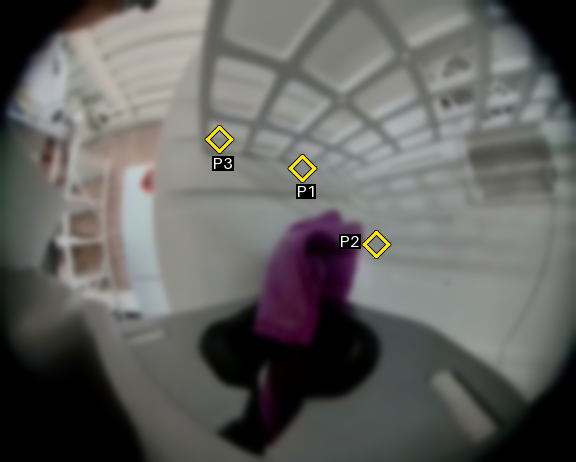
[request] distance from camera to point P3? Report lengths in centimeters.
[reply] 8.1 cm
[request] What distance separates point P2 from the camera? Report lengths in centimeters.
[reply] 14.6 cm
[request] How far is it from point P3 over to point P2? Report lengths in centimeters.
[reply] 18.6 cm
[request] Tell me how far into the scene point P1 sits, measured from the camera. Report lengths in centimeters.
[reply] 11.9 cm
